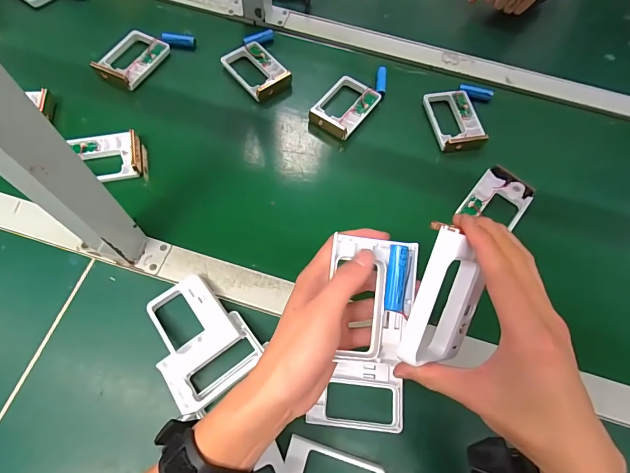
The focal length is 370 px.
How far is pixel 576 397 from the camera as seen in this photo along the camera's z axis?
0.223 meters

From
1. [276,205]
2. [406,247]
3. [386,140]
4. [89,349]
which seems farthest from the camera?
[386,140]

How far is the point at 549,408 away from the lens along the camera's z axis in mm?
213

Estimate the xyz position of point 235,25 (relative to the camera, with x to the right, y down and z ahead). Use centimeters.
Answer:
(-13.2, -35.0, 61.6)

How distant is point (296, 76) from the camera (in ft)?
1.905

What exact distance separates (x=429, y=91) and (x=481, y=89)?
0.083m

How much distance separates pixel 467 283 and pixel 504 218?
0.907 ft

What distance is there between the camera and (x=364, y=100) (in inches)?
21.26

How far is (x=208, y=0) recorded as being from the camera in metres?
0.635

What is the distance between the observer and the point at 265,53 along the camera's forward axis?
571mm

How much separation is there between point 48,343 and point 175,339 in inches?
5.28

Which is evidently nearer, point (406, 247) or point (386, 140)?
point (406, 247)

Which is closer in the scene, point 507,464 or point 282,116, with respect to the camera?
point 507,464

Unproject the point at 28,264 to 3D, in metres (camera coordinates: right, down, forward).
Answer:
(-0.323, 0.031, 0.418)

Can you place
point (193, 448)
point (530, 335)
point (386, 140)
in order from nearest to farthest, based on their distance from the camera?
point (530, 335), point (193, 448), point (386, 140)

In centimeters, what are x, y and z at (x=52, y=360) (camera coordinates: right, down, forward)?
(-27.2, 12.9, 38.4)

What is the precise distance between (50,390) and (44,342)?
1.93 inches

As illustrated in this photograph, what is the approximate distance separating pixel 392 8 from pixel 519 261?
56.6cm

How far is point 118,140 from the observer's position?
0.492 meters

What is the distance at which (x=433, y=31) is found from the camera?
26.21 inches

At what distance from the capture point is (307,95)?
56.4 cm

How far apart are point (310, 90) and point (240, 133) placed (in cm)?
13.5

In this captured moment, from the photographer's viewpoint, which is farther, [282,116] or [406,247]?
[282,116]
